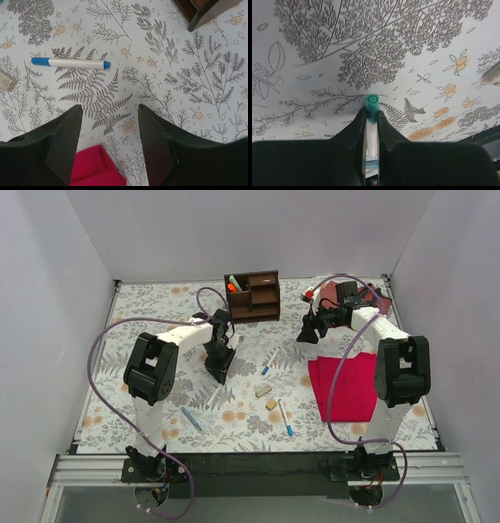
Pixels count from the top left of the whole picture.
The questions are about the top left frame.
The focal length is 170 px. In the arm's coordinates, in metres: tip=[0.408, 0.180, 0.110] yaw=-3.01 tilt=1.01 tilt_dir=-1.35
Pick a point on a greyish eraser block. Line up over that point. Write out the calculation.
Greyish eraser block: at (0, 77)
Where the gripper would land: (119, 108)
Error right in the image ≈ -0.188 m
Error up in the image ≈ 0.048 m
Image right, in the arm's axes = (cos(yaw), sin(yaw)) = (cos(-3.01), sin(-3.01)) = (-0.991, -0.131)
Image up, in the arm's axes = (-sin(yaw), cos(yaw)) = (0.131, -0.991)
Move = error right × image right + error up × image up = -0.188 × (-0.991, -0.131) + 0.048 × (0.131, -0.991) = (0.193, -0.023) m
Target = tip + move = (0.408, 0.180) + (0.193, -0.023) = (0.601, 0.157) m
Length of the move = √(0.193² + (-0.023)²) = 0.194 m
Lined up before the move (within 0.02 m)? 0.194 ≥ 0.02, so no
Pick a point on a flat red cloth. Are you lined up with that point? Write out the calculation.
Flat red cloth: at (96, 170)
Where the gripper would land: (119, 108)
Error right in the image ≈ -0.031 m
Error up in the image ≈ -0.085 m
Image right, in the arm's axes = (cos(yaw), sin(yaw)) = (cos(-3.01), sin(-3.01)) = (-0.991, -0.131)
Image up, in the arm's axes = (-sin(yaw), cos(yaw)) = (0.131, -0.991)
Move = error right × image right + error up × image up = -0.031 × (-0.991, -0.131) + (-0.085) × (0.131, -0.991) = (0.020, 0.088) m
Target = tip + move = (0.408, 0.180) + (0.020, 0.088) = (0.428, 0.268) m
Length of the move = √(0.020² + 0.088²) = 0.090 m
Lined up (within 0.02 m)? 0.090 ≥ 0.02, so no
